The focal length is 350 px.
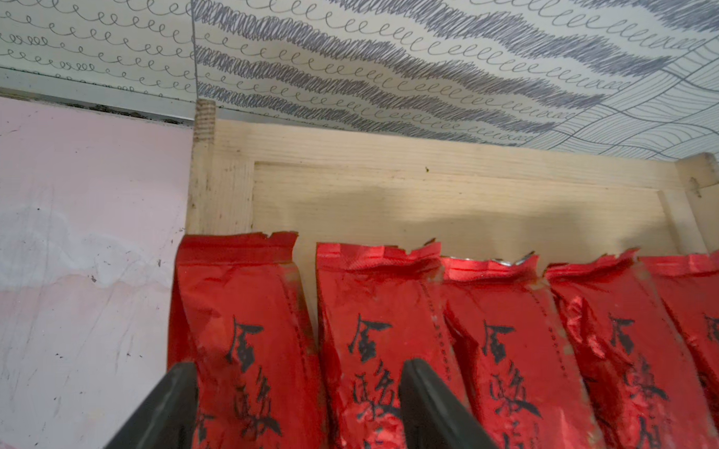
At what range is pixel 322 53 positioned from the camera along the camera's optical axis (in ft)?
1.013

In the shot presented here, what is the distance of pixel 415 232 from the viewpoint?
18.3 cm

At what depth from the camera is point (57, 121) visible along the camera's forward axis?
29.9cm

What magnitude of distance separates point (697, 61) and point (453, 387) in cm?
38.3

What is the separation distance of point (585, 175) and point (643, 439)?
0.124 metres

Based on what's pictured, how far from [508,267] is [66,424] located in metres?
0.343

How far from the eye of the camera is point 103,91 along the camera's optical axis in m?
0.333

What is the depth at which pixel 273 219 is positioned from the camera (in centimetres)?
15.4

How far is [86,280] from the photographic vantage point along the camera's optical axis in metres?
0.288

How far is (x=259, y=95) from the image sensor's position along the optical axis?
1.206 feet

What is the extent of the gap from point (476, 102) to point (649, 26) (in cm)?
13.7

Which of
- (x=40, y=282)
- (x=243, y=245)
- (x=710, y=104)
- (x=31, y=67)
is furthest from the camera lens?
(x=710, y=104)

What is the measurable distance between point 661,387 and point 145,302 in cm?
34.2

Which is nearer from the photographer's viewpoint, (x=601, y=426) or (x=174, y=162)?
(x=601, y=426)

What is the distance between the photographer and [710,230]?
0.819 ft

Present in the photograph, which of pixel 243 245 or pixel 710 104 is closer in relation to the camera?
pixel 243 245

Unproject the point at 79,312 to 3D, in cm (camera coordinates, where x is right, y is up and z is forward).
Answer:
(-24.7, -7.4, 28.2)

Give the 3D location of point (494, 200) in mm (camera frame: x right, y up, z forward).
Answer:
(70, 14, 205)

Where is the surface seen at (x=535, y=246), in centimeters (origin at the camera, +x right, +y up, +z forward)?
(9.0, -0.9, 20.8)

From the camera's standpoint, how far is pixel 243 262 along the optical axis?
119 millimetres

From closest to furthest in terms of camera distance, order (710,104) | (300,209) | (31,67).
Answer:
1. (300,209)
2. (31,67)
3. (710,104)

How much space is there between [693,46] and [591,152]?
0.194 metres

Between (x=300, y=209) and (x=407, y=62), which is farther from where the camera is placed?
(x=407, y=62)
